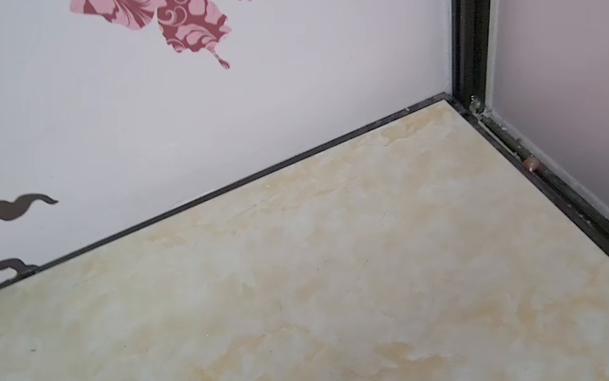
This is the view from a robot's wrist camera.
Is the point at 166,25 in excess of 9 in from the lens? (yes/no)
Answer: yes
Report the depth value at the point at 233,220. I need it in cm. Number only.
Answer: 45.6
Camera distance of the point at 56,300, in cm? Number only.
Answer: 44.2
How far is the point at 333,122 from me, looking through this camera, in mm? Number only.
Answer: 529
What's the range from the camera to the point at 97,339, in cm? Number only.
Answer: 39.4
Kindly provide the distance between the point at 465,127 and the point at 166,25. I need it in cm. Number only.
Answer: 31.3
